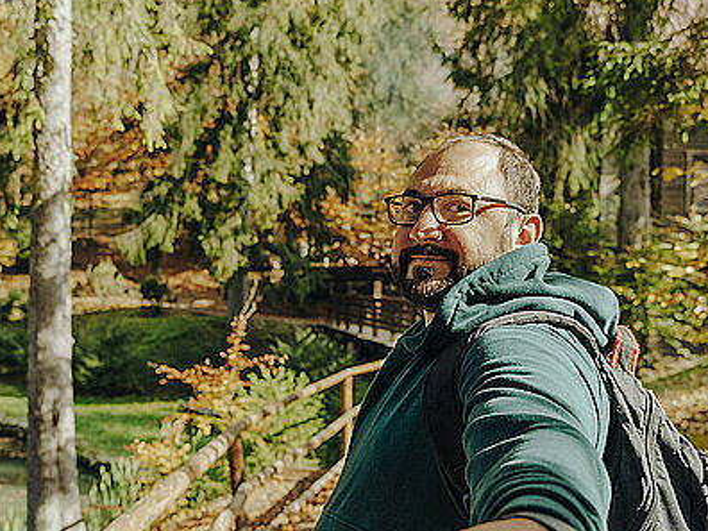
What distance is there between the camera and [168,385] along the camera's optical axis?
65.7ft

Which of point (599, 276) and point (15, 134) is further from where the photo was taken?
point (599, 276)

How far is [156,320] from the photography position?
23165 millimetres

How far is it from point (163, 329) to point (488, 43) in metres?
12.0

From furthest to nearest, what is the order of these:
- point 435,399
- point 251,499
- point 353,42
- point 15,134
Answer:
1. point 353,42
2. point 251,499
3. point 15,134
4. point 435,399

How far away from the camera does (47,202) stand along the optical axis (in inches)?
303

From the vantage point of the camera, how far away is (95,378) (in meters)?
19.6

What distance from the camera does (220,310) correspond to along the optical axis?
25.3 metres

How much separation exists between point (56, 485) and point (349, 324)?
44.2 feet

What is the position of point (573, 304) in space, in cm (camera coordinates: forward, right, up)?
(134, 33, -6)

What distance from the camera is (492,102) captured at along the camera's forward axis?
1465 cm

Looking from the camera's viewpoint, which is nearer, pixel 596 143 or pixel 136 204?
pixel 596 143

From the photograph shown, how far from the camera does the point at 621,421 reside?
4.18 ft

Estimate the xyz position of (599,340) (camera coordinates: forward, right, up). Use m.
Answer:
(1.32, 0.36, -0.11)

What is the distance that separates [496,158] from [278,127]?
51.0ft

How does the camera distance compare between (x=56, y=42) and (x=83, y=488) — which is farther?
(x=83, y=488)

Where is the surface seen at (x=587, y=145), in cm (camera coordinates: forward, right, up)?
(1383, 364, 188)

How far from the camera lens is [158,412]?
18090 millimetres

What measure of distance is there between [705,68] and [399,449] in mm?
7878

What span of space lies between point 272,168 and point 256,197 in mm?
678

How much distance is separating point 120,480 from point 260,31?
9.11m

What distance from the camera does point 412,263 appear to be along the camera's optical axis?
160 centimetres

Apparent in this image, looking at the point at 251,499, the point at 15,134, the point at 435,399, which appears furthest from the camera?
the point at 251,499
